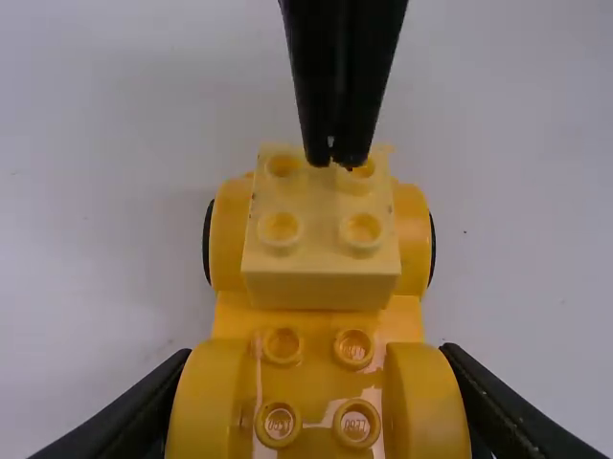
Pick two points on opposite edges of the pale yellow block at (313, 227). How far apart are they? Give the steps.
Real size ≈ 3.3 cm
Edges: (246, 226), (396, 230)
Apparent size = √((396 - 246)² + (230 - 226)²) = 150 px
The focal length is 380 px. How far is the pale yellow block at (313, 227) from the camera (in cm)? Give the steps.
Depth = focal length · real size / apparent size = 380 · 3.3 / 150 = 8.4 cm
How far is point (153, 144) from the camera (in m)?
0.145
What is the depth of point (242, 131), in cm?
15.2
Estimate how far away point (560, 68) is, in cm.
19.4
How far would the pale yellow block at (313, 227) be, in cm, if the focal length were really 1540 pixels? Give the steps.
Depth = focal length · real size / apparent size = 1540 · 3.3 / 150 = 33.9 cm
